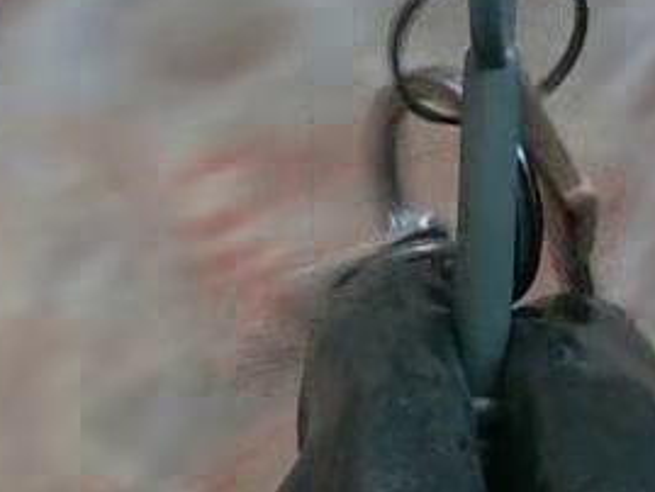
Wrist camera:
<question>Can you estimate how far the spot at pixel (631, 485) is from the spot at pixel (308, 476)? I need it in inches. Leave out the unit.</question>
<answer>0.8</answer>
<question>the depth at the spot at pixel (500, 269)? I need it in inches. Leave out the unit.</question>
<answer>3.2</answer>
<question>How far away does the spot at pixel (583, 193) sit from the point where this was shot? I need it in inches. Leave out the unit.</question>
<answer>3.6</answer>
<question>Report the depth value at the spot at pixel (28, 342). I need it in inches. Leave out the unit.</question>
<answer>14.9</answer>
<question>Looking at this photo, what's the depth of the spot at pixel (631, 485)? I need it in inches. Leave out the unit.</question>
<answer>2.4</answer>
<question>Compute the depth of the spot at pixel (308, 476) in camera coordinates. I need it in inches. Leave out the unit.</question>
<answer>2.7</answer>
